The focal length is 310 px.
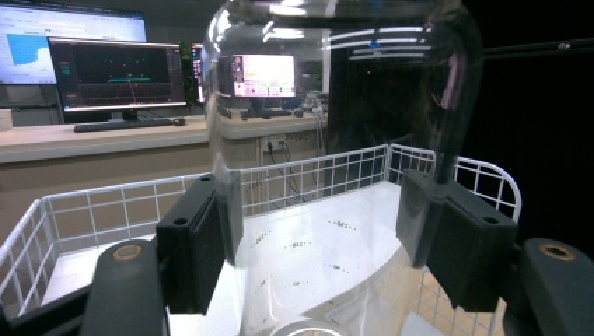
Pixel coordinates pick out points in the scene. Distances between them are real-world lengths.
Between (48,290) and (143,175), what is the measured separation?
1282 millimetres

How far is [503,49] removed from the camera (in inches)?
38.16

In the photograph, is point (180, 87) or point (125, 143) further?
point (180, 87)

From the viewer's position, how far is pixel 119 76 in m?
1.520

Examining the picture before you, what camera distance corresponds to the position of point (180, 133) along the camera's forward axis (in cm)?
141.5

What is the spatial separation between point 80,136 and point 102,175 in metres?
0.191

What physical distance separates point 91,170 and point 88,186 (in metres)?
0.075

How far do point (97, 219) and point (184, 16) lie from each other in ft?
9.432

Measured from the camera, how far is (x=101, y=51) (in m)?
1.455

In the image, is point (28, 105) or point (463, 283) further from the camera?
point (28, 105)

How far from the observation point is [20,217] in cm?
117.4

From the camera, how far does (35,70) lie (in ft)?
10.089

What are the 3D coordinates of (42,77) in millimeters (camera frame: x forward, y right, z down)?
(3117, -2629, -936)

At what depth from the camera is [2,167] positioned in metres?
1.103

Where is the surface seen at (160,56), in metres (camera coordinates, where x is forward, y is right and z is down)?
(1.598, -0.722, -0.590)

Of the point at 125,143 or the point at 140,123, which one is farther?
the point at 140,123

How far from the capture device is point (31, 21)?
2.849 m
